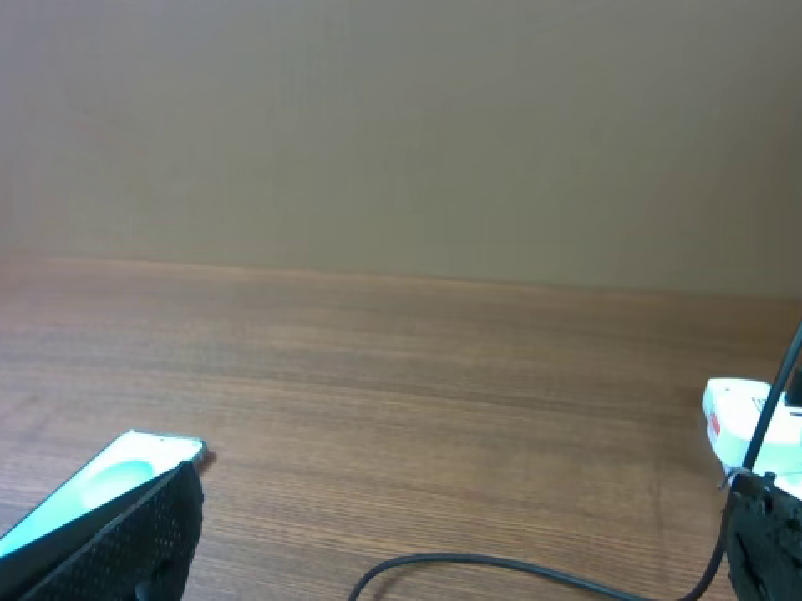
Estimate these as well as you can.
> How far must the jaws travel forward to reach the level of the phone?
21.0cm
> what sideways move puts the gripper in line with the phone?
21.7cm to the left
